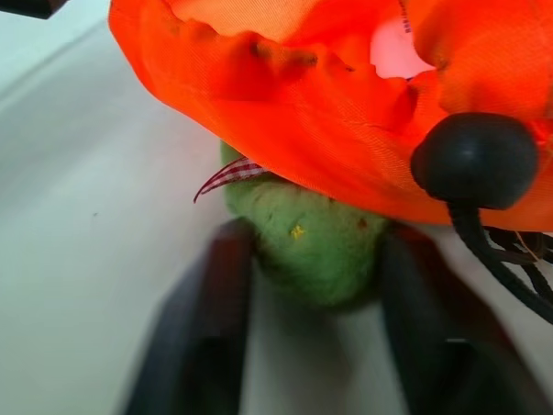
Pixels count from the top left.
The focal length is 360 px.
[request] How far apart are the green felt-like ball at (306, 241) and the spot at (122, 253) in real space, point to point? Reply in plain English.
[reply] The vector from the green felt-like ball at (306, 241) to the spot at (122, 253) has a length of 6.4 cm.
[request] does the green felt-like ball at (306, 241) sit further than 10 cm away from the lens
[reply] no
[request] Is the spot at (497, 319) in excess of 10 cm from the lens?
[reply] no
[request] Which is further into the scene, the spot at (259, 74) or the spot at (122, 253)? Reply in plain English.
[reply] Measured from the camera, the farther of the spot at (259, 74) and the spot at (122, 253) is the spot at (122, 253).
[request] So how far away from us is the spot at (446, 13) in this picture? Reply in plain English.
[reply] The camera depth at the spot at (446, 13) is 6.5 cm.
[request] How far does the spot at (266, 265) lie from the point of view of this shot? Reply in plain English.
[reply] Seen from the camera, the spot at (266, 265) lies at a depth of 8.8 cm.
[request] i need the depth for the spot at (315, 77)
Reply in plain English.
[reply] The image puts the spot at (315, 77) at a depth of 7.7 cm.
